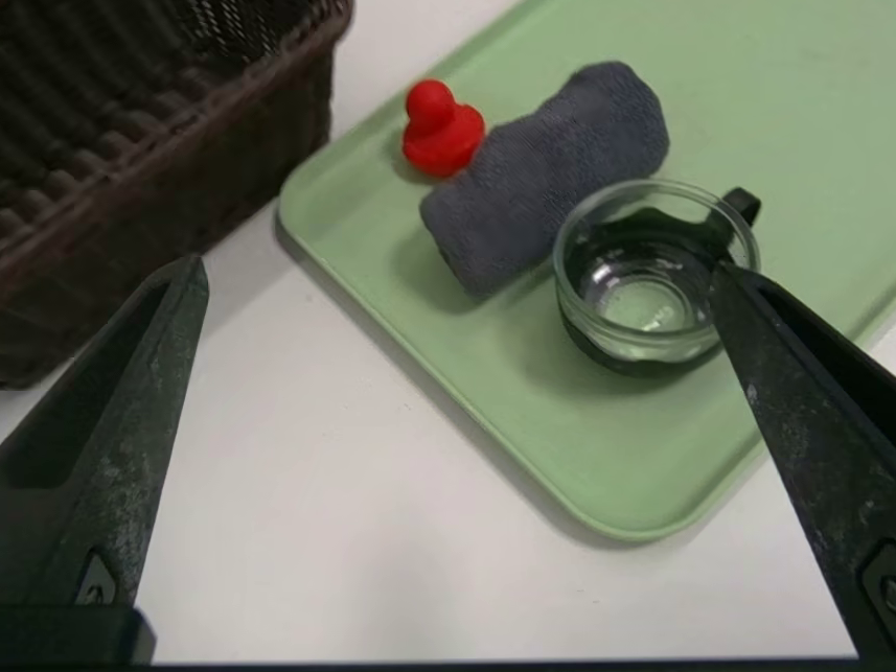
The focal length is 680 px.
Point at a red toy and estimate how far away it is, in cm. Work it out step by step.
Location: (443, 133)
Opposite edges: (410, 162), (458, 103)
Size in the image = √((458 - 410)² + (162 - 103)²) = 76 px
Real size ≈ 4.0 cm
Distance = focal length × real size / size in the image = 680 × 4.0 / 76 = 35.8 cm
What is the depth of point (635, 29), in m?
0.396
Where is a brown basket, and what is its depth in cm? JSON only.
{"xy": [67, 133], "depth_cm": 42.8}
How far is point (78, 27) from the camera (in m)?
0.401
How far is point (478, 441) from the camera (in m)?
0.290
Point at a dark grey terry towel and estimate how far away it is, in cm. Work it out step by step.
Location: (588, 143)
Opposite edges: (443, 254), (650, 90)
Size in the image = √((650 - 443)² + (254 - 90)²) = 264 px
Real size ≈ 12.2 cm
Distance = focal length × real size / size in the image = 680 × 12.2 / 264 = 31.4 cm
